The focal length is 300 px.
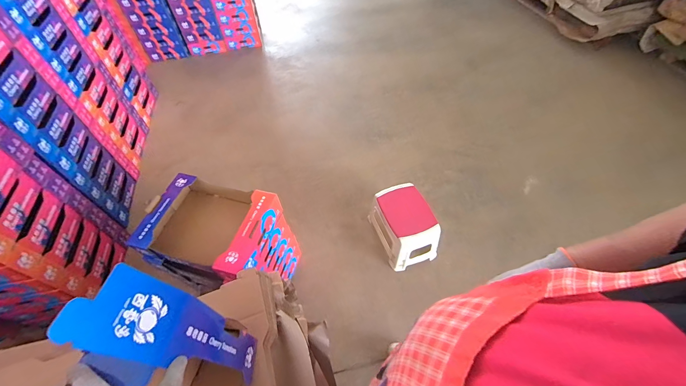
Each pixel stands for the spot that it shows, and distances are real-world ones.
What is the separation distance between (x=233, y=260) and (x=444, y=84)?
225.2 centimetres

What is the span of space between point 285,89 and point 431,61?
1278mm

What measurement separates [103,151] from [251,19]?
1.538 m

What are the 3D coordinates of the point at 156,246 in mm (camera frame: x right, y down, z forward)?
(-663, 188, 1058)

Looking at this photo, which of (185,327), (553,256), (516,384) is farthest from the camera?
(185,327)

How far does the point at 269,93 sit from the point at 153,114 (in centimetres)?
80.0

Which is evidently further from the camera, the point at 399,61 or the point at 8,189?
the point at 399,61

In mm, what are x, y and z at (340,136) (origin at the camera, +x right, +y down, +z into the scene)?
(-12, -325, 1725)

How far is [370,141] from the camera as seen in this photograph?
1767mm

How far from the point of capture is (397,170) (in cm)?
170.9

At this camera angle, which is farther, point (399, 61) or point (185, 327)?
point (399, 61)

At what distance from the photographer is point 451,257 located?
4.781 feet

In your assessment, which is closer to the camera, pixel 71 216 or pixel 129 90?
pixel 71 216

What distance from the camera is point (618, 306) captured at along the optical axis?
176 mm

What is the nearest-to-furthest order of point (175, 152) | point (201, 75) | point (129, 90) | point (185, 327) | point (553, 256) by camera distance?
point (553, 256) → point (185, 327) → point (129, 90) → point (175, 152) → point (201, 75)

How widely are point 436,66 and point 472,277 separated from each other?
1.858 m

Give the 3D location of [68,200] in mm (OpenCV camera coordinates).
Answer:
(-1097, 30, 1192)

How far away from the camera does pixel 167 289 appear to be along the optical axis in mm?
355

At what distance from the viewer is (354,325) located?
49.56 inches

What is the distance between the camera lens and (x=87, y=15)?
61.00 inches

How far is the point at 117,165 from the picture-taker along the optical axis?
1591 millimetres

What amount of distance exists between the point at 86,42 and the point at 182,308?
179.9 centimetres

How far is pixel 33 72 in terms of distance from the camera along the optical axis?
1.145m
